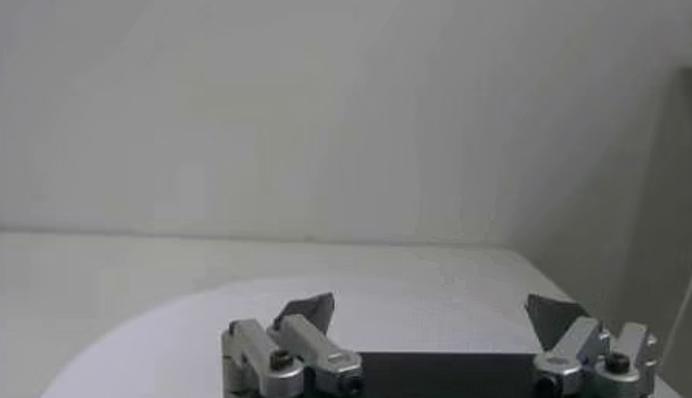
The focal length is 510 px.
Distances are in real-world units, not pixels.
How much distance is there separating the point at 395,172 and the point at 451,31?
0.633ft

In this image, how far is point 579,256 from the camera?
713mm

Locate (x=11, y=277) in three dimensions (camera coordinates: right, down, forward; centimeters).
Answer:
(-31.4, 7.4, 52.1)

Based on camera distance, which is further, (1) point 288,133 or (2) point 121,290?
(1) point 288,133

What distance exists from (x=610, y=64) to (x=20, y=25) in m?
0.720

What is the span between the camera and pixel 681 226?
715 millimetres

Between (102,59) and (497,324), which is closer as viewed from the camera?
(497,324)

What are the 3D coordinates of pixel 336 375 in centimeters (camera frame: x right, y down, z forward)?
(-0.2, 4.9, 14.3)

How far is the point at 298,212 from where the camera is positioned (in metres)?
0.664

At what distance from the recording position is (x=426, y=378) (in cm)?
15.1

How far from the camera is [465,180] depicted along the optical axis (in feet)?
2.205

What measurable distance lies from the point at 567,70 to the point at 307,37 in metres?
0.345

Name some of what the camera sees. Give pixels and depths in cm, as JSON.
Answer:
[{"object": "plate", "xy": [140, 361], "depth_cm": 35.4}]

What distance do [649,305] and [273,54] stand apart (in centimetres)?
66.6

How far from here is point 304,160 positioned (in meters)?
0.650

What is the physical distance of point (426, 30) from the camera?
0.622 m

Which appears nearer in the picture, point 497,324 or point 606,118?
point 497,324

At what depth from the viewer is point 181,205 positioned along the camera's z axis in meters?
0.653
